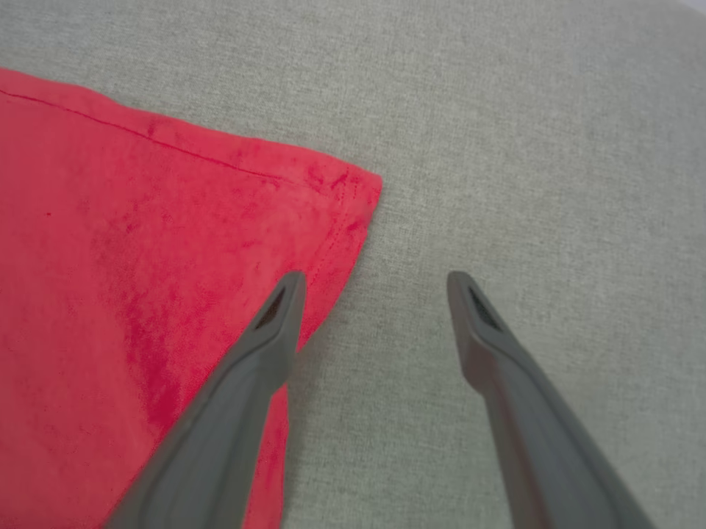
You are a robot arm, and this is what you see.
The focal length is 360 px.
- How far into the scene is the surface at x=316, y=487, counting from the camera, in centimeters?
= 15.4
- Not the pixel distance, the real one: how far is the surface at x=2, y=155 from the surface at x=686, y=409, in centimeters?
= 35.3
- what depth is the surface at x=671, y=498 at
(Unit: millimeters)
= 159
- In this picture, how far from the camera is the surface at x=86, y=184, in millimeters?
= 168
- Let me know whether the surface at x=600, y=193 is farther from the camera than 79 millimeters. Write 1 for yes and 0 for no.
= 1
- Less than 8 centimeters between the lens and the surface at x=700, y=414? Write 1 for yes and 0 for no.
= 0
